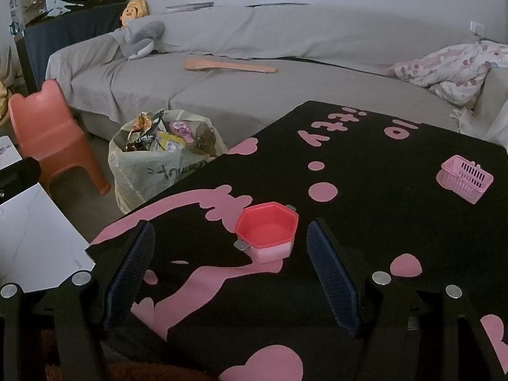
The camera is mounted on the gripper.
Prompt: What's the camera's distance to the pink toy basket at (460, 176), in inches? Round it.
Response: 12 in.

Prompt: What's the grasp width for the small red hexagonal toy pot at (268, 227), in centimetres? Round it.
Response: 6 cm.

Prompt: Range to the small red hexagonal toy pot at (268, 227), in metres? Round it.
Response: 0.30 m.

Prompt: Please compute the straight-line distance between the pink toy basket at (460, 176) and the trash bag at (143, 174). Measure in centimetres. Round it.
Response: 54 cm.

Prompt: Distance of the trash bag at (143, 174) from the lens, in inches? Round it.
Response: 19 in.

